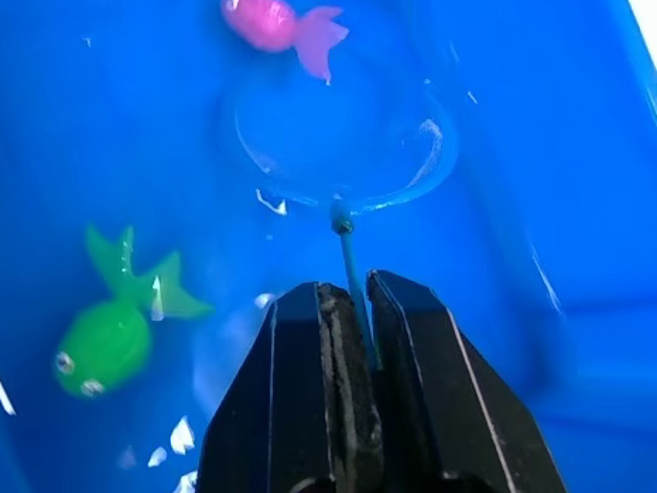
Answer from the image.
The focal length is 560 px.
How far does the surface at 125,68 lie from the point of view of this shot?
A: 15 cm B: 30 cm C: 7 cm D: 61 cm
A
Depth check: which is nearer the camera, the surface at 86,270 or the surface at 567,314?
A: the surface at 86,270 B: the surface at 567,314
A
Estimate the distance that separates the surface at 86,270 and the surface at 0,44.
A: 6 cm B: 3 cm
A
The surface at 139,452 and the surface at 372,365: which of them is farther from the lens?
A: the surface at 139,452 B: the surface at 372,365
A
